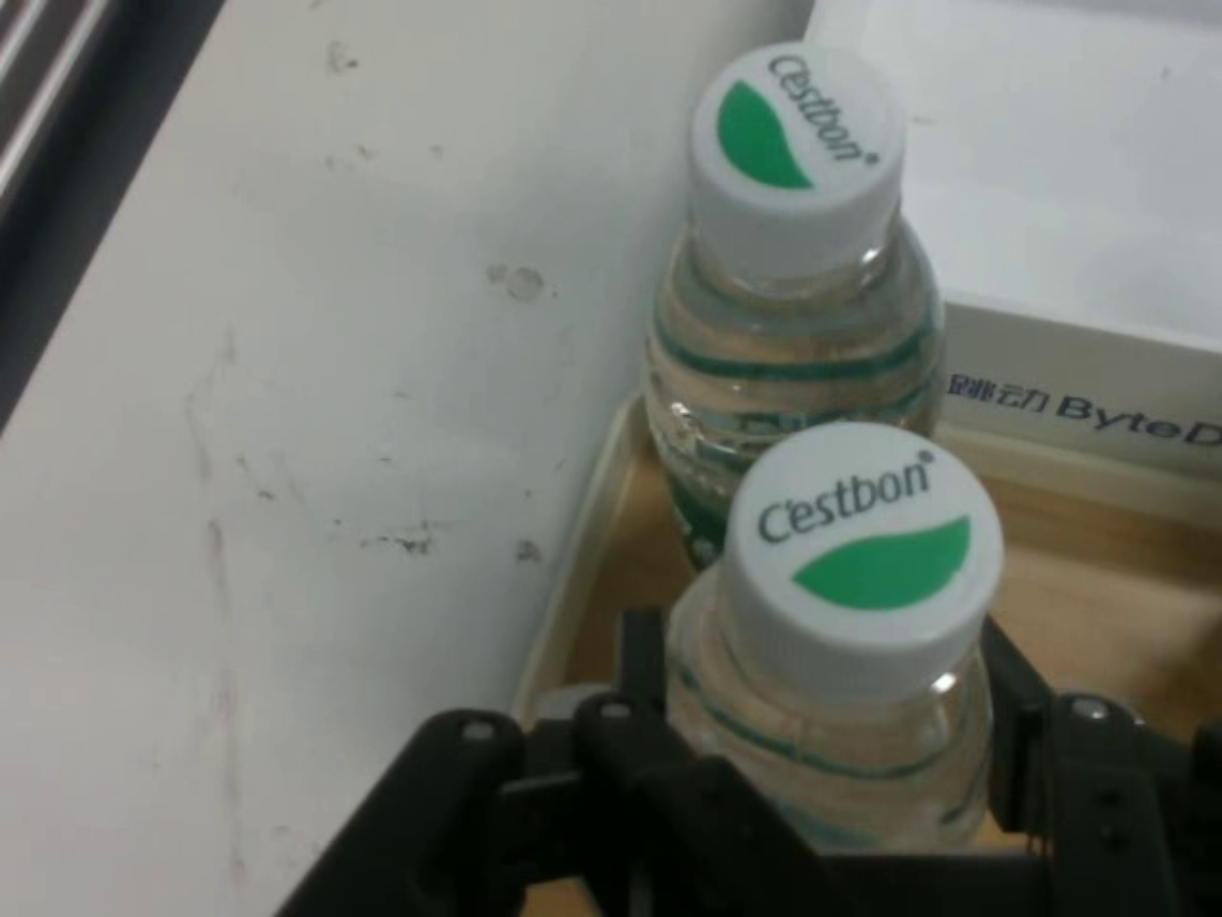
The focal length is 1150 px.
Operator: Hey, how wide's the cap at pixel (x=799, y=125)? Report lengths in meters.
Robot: 0.030 meters.
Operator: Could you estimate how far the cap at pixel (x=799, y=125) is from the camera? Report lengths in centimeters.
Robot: 16.6 centimeters.
